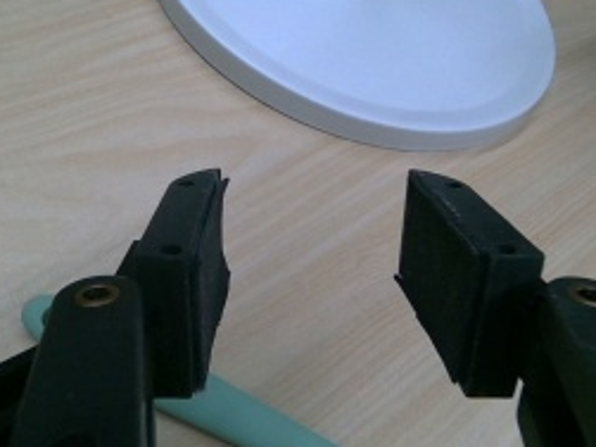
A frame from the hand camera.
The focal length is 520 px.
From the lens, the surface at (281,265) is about 0.168 m away.
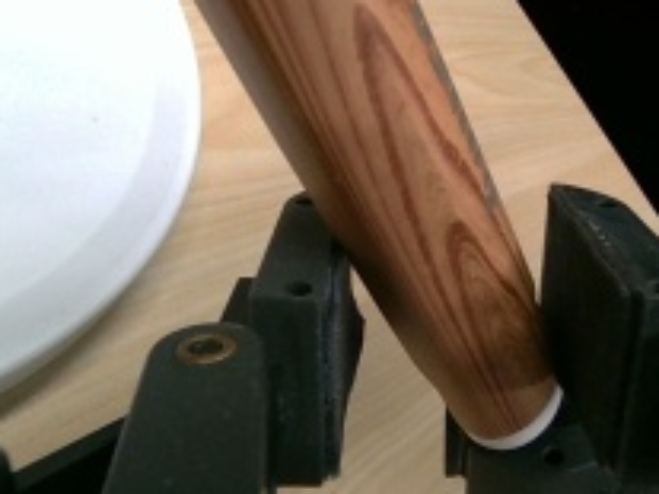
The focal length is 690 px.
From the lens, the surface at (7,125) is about 0.156 m away.
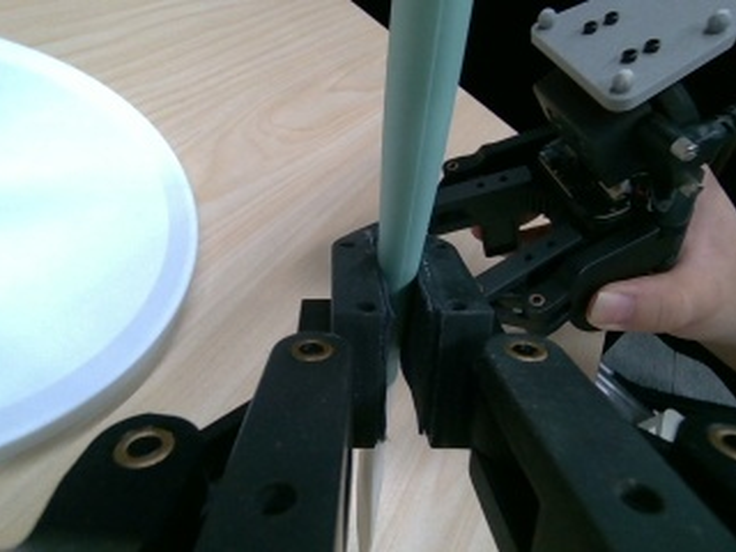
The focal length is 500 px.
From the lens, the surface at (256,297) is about 0.236 m away.
